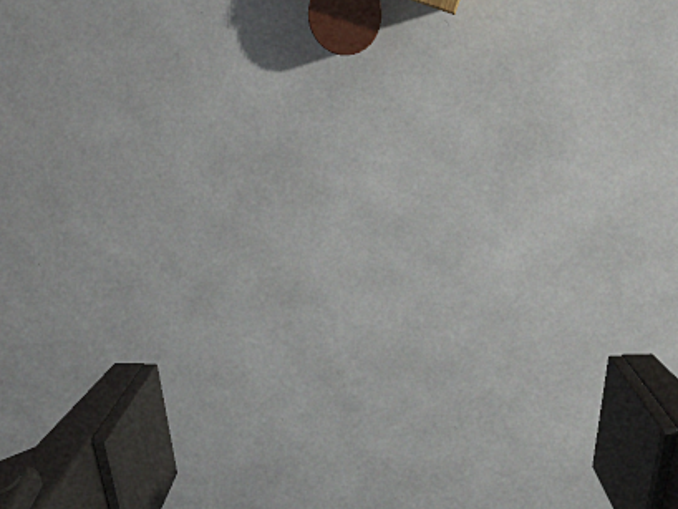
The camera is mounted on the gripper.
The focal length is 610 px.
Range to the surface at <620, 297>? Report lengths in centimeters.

40.8 cm

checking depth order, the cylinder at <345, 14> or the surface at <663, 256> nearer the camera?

The cylinder at <345, 14>

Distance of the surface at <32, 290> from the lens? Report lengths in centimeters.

44.2 cm

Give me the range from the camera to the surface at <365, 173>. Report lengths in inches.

15.2 in

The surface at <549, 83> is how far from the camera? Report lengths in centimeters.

35.4 cm

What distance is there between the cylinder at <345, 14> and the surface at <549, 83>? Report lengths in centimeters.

12.3 cm

